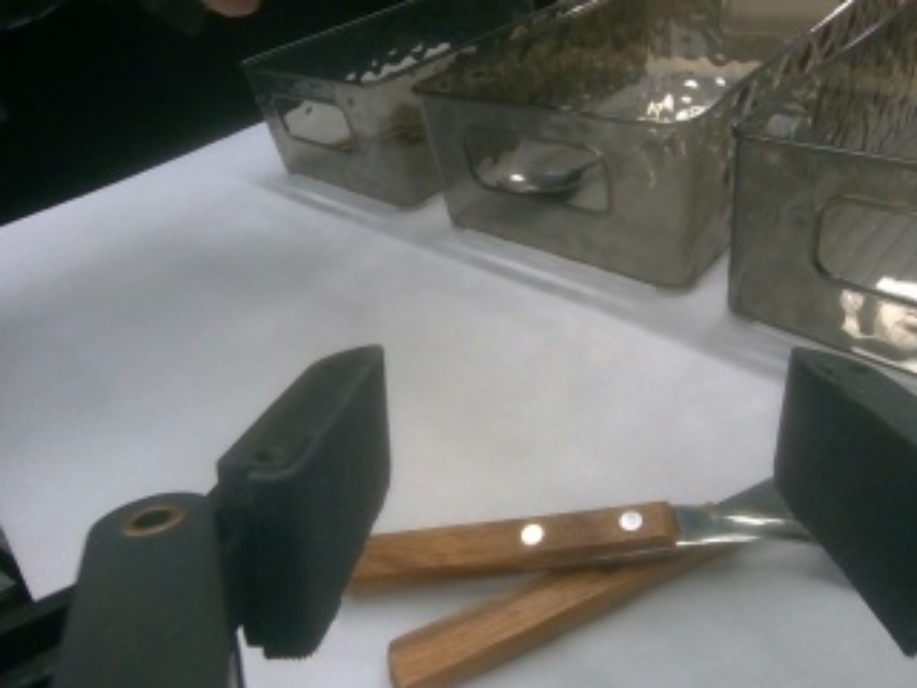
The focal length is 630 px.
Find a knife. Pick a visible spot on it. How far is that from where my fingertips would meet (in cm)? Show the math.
Where the fingertips would meet: pixel (575, 380), depth ≈ 11.2 cm
Knife: pixel (580, 537), depth ≈ 16.4 cm
Forward = object depth − fingertip depth = 16.4 − 11.2 = 5.2 cm
Right of the fingertips ≈ 0.5 cm
Down from the fingertips ≈ 4.4 cm
Distance = √(forward² + right² + down²) = √(5.2² + 0.5² + 4.4²) = 6.8 cm
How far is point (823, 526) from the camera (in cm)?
8.8
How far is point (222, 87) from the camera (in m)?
0.59
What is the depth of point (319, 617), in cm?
7.2
